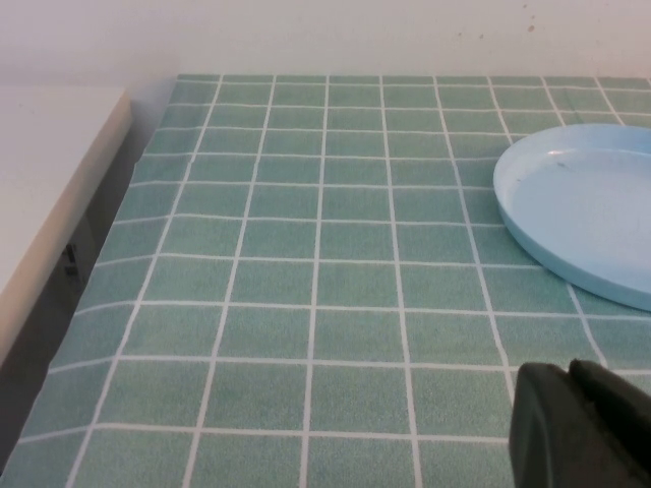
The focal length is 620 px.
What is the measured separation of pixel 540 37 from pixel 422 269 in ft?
1.075

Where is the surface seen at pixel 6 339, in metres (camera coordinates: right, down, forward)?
(-0.180, 0.050, 0.350)

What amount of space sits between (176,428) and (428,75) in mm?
441

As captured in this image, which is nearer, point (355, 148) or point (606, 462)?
point (606, 462)

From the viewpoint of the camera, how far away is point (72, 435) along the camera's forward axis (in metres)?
0.295

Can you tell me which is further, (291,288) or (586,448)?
(291,288)

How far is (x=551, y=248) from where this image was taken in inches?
16.01

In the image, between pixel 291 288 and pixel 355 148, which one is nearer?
pixel 291 288

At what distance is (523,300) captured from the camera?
0.382 metres

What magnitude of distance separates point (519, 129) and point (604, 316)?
8.65 inches

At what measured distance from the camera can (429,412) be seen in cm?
31.8

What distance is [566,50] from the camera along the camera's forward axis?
1.995ft

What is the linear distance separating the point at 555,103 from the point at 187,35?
34.6cm

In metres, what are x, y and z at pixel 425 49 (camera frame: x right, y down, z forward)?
(0.094, -0.193, 0.597)

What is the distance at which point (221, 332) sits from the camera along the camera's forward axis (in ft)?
1.144

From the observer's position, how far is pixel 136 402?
31.1 cm

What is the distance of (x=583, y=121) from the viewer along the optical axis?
557 millimetres

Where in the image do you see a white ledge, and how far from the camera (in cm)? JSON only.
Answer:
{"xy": [41, 183], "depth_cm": 43.9}
